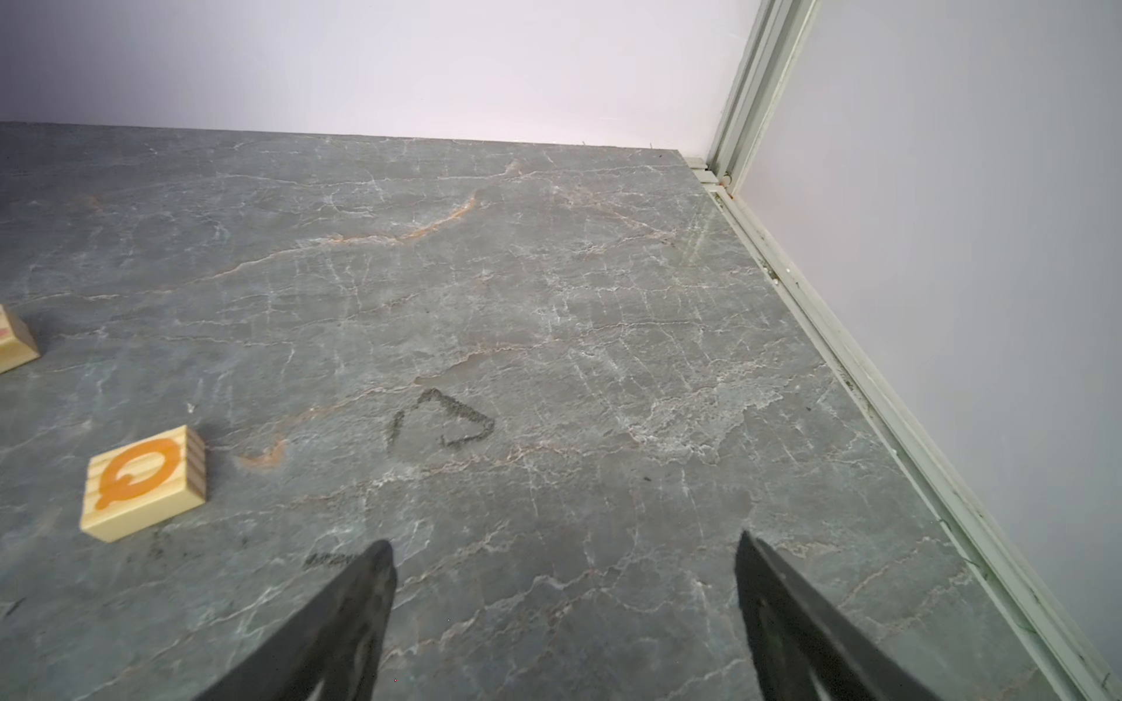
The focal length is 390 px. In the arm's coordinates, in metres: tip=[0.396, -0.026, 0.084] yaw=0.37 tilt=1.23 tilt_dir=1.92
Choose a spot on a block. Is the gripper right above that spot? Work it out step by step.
Block: at (146, 480)
Spot straight below the gripper: (549, 629)
Error right in the image ~ -0.156 m
Error up in the image ~ 0.037 m
Image right, in the arm's axes = (cos(yaw), sin(yaw)) = (cos(0.37), sin(0.37)) = (0.932, 0.362)
Image up, in the arm's axes = (-sin(yaw), cos(yaw)) = (-0.362, 0.932)
Move = error right * image right + error up * image up = -0.156 * (0.932, 0.362) + 0.037 * (-0.362, 0.932) = (-0.159, -0.022) m
Target = tip + move = (0.396, -0.026) + (-0.159, -0.022) = (0.237, -0.048) m
Distance to move = sqrt((-0.159)**2 + (-0.022)**2) = 0.161 m
Lined up (within 0.02 m)? 0.161 >= 0.02, so no
